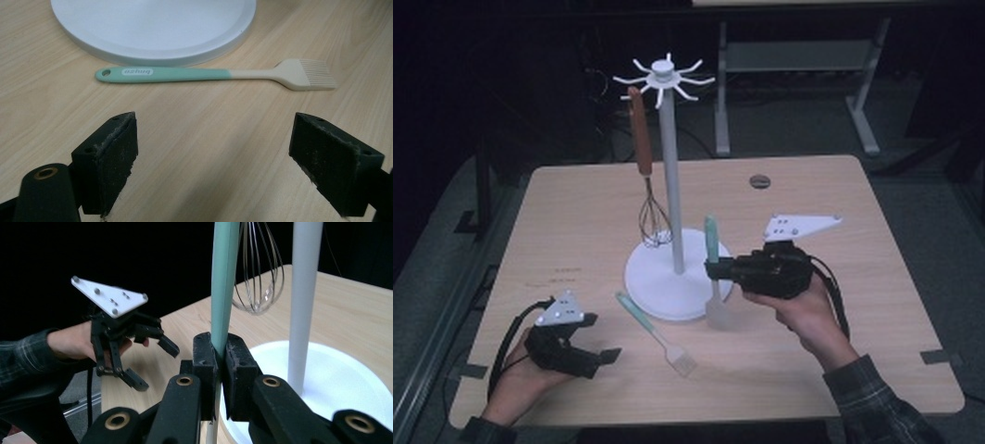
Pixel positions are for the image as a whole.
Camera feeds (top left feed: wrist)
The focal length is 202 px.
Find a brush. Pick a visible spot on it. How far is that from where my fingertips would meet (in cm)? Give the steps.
Where the fingertips would meet: at (213, 124), depth ≈ 11.4 cm
Brush: at (218, 73), depth ≈ 16.9 cm
Ahead = object depth − fingertip depth = 16.9 − 11.4 = 5.5 cm
Right of the fingertips ≈ 0.9 cm
Down from the fingertips ≈ -3.9 cm
Total distance = √(ahead² + right² + down²) = √(5.5² + 0.9² + (-3.9)²) = 6.8 cm
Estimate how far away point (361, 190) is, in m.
0.06
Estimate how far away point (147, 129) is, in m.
0.15
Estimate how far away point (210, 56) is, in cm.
18.0
